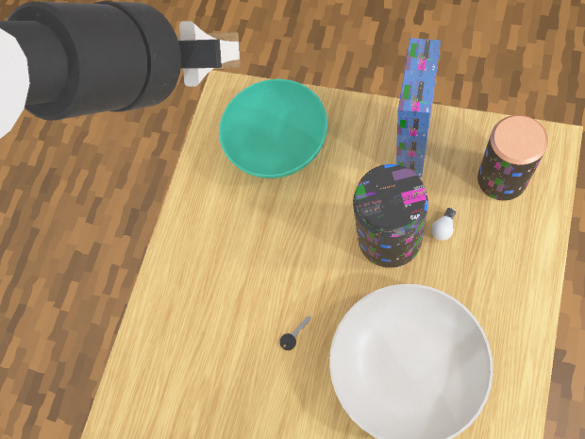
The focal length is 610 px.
distance from camera to the box located at (x=416, y=103) (centimeters)? Digits only. 69.7
Distance of the can located at (x=511, y=157) from camera < 38 cm? Answer yes or no. no
Compute the depth of the bulb located at (x=443, y=226) in camera coordinates. Use centimeters. Digits only. 79.7
How far away from the viewer does pixel (x=365, y=391) sit (centimeters)? Digits only. 75.8
Please report the distance between the lens and the bowl located at (x=411, y=365). Use centimeters. Digits only. 76.6
Straight-line distance, the can located at (x=511, y=157) to the bowl located at (x=411, y=365) (centimeters)? Digits only. 28.2
How far does pixel (x=399, y=434) lie from the point of view of this shot (centimeters)? Digits only. 71.9
Let me know the depth of pixel (x=459, y=125). Use centimeters. Digits only. 87.5
